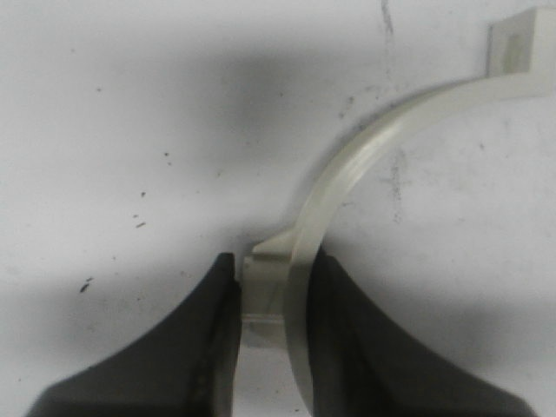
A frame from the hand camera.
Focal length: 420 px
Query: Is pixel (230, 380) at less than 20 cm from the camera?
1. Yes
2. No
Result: 1
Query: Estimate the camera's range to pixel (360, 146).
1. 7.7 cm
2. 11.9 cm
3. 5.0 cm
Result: 2
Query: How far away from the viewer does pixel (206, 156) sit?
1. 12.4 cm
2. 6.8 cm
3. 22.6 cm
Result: 1
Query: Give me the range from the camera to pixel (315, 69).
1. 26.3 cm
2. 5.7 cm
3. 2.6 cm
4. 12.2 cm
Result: 4
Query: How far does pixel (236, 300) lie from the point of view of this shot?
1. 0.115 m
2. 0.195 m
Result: 1
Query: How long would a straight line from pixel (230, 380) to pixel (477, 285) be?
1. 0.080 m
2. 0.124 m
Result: 1
